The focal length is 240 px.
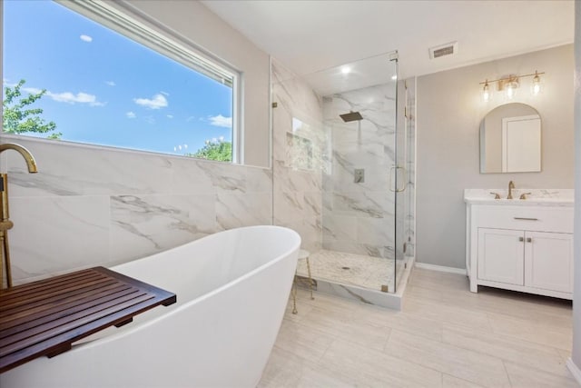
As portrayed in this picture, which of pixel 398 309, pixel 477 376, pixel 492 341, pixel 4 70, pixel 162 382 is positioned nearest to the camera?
pixel 162 382

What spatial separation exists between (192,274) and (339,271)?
5.28ft

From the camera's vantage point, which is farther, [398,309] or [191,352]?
[398,309]

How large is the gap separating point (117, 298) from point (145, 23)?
5.52 feet

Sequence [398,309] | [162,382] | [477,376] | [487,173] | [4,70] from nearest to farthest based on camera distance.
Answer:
1. [162,382]
2. [4,70]
3. [477,376]
4. [398,309]
5. [487,173]

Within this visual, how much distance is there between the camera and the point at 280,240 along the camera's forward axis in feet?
5.90

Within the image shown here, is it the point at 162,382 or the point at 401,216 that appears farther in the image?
the point at 401,216

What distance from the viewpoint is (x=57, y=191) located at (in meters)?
1.17

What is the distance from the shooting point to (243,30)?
2.20 metres

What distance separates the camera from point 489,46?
7.88 feet

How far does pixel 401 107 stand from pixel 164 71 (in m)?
2.35

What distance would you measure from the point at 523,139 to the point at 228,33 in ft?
10.1

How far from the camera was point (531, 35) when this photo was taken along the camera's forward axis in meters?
2.23

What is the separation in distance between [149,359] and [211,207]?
1325 mm

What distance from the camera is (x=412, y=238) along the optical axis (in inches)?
123

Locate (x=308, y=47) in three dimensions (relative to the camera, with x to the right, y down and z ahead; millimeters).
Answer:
(179, -1479, 2479)

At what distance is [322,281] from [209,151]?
1584 millimetres

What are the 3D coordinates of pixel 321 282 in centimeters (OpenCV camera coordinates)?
(30, 85, 236)

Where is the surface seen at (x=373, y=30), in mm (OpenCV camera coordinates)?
(745, -1466, 2197)

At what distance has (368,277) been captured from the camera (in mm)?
2453

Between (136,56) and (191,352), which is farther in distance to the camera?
(136,56)

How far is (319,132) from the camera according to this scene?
3303mm

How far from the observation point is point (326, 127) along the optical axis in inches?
131
